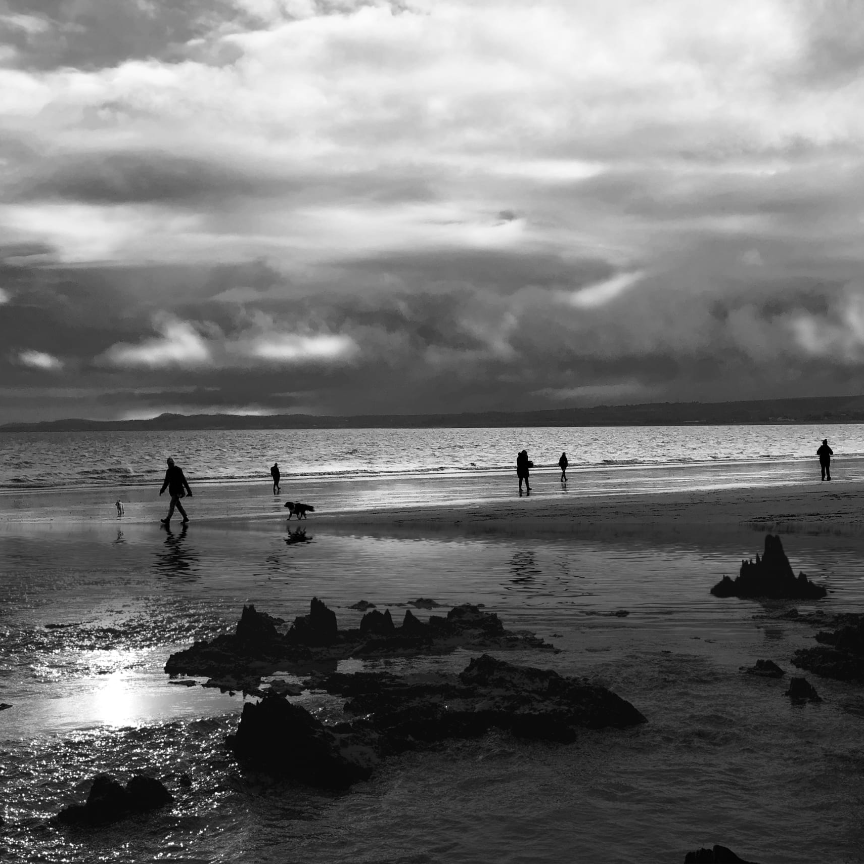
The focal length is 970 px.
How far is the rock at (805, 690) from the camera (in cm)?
942.2
